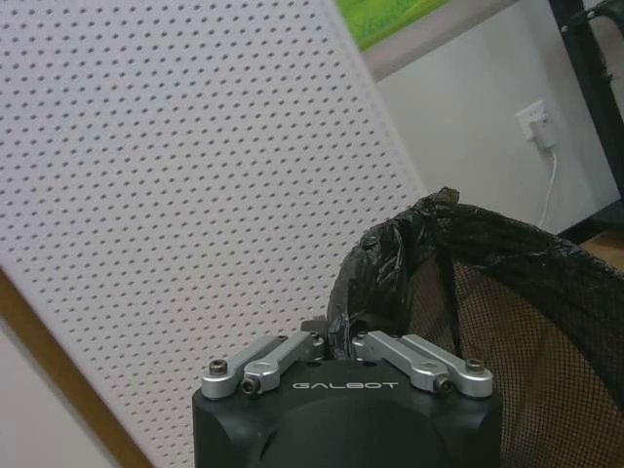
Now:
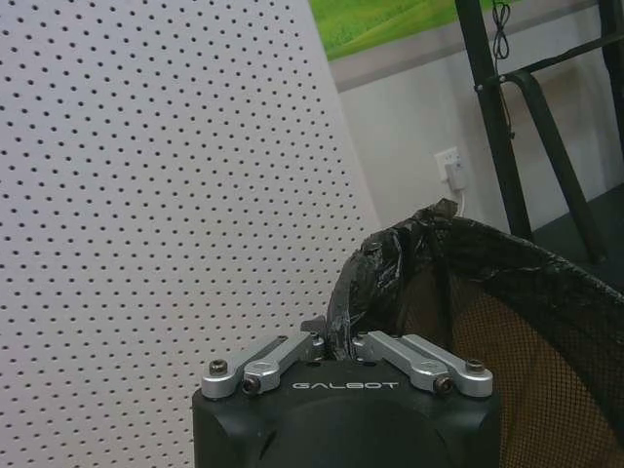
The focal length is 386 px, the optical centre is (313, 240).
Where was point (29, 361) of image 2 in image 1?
[153, 360]
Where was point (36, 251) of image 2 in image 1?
[145, 276]
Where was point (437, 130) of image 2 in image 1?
[516, 85]
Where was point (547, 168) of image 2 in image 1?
out of view
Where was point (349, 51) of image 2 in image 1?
[408, 21]
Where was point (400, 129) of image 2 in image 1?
[472, 92]
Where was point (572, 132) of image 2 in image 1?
out of view
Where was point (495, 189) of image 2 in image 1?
[596, 139]
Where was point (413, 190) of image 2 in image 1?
[494, 156]
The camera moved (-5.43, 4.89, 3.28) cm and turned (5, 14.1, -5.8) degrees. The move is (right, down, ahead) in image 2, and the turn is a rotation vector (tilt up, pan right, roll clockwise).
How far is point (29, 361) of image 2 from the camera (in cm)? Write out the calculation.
Same point in image 1: (153, 360)
Lens distortion: small
With the camera's turn undone = (153, 360) rotated by (-5, -14.1, 5.8) degrees = (2, 395)
Parallax in y = 395 - 361 = 34 px
Pixels from centre = 395 - 240 = 155 px
Depth = (focal length * move down - pixels from centre * move ahead) / parallax = (386 * 4.89 - 155 * 3.28) / 34 = (1887.54 - 508.4) / 34 = 1379.14 / 34 = 40.6 cm
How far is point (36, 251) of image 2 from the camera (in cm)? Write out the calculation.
Same point in image 1: (145, 276)
Lens distortion: small
With the camera's turn undone = (145, 276) rotated by (-5, -14.1, 5.8) degrees = (7, 293)
Parallax in y = 293 - 251 = 42 px
Pixels from centre = 293 - 240 = 53 px
Depth = (focal length * move down - pixels from centre * move ahead) / parallax = (386 * 4.89 - 53 * 3.28) / 42 = (1887.54 - 173.84) / 42 = 1713.7 / 42 = 40.8 cm
